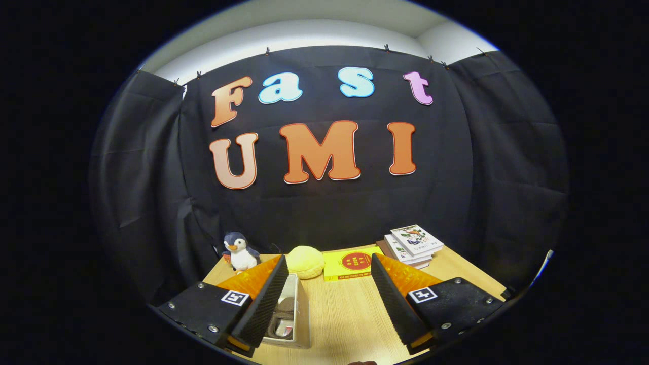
Input: Say whether the flat yellow book is located less than 1000 millimetres from the camera that shot this. (yes/no)
Output: Yes.
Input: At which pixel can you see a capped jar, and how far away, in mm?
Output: I don't see the capped jar anywhere in the frame.
Input: Please tell me the depth of the small penguin toy as seen from the camera. No need to be exact. Reply in plain English.
Output: 587 millimetres from the camera.
